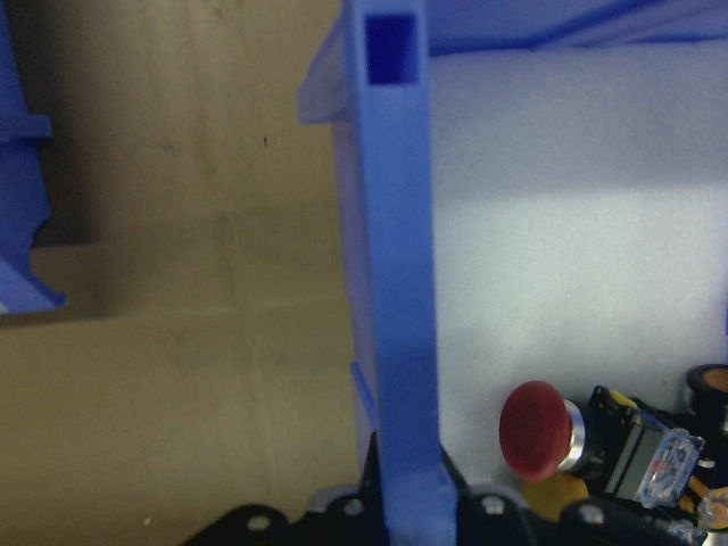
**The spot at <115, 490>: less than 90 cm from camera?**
yes

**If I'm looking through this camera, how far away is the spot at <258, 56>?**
33.0 cm from the camera.

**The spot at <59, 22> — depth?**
The spot at <59, 22> sits about 32.0 cm away.

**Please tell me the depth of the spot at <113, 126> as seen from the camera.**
Looks like 33.6 cm.

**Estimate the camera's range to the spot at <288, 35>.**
Roughly 32.8 cm.

